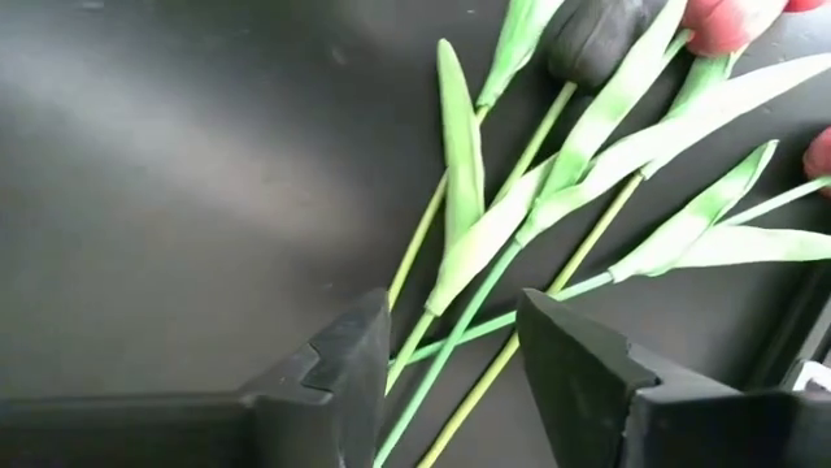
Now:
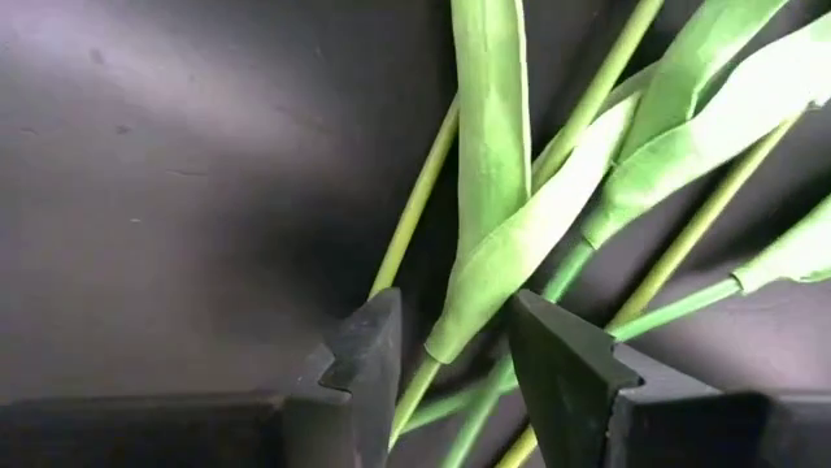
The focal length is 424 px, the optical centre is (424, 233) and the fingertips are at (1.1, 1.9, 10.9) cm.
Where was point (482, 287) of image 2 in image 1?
[458, 269]
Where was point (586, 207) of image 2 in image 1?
[519, 225]
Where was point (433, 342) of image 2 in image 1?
[429, 303]
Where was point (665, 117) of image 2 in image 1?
[565, 178]
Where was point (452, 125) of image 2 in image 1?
[443, 187]
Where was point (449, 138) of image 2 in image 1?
[442, 193]
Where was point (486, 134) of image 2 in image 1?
[459, 185]
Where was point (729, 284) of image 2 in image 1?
[605, 275]
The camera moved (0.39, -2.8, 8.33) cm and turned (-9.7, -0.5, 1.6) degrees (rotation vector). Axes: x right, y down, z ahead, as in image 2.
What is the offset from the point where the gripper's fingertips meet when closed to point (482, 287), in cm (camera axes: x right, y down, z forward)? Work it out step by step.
Match in image 1: (458, 269)
Lens distortion: small
With the camera's turn undone = (458, 269) rotated by (9.7, 0.5, -1.6) degrees = (462, 196)
Disparity in y = 196 - 287 = -91 px
Pixels from centre = 196 - 233 = -37 px
Depth = (focal length × move down - pixels from centre × move ahead) / disparity = (424 × (-2.8) - (-37) × 8.33) / (-91) = (-1187.2 - (-308.21)) / (-91) = -878.99 / (-91) = 9.7 cm
Right of the camera = (x - centre x) × depth / focal length = (482 - 424) × 9.7 / 424 = 1.3 cm
Down from the camera = (y - centre y) × depth / focal length = (287 - 233) × 9.7 / 424 = 1.2 cm
Offset = (right, down, depth) - fingertips = (1.3, 1.2, 9.7) - (1.1, 1.9, 10.9) = (0.2, -0.7, -1.2) cm
Between the fingers? maybe
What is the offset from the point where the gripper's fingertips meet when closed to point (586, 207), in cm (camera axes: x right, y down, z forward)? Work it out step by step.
Match in image 1: (519, 225)
Lens distortion: small
With the camera's turn undone = (519, 225) rotated by (9.7, 0.5, -1.6) degrees = (523, 149)
Disparity in x = 523 - 586 = -63 px
Pixels from centre = 523 - 424 = 99 px
Depth = (focal length × move right - pixels from centre × move ahead) / disparity = (424 × 0.39 - 99 × 8.33) / (-63) = (165.36 - 824.67) / (-63) = -659.31 / (-63) = 10.5 cm
Right of the camera = (x - centre x) × depth / focal length = (586 - 424) × 10.5 / 424 = 4.0 cm
Down from the camera = (y - centre y) × depth / focal length = (207 - 233) × 10.5 / 424 = -0.6 cm
Offset = (right, down, depth) - fingertips = (4.0, -0.6, 10.5) - (1.1, 1.9, 10.9) = (2.9, -2.5, -0.4) cm
Between the fingers? no
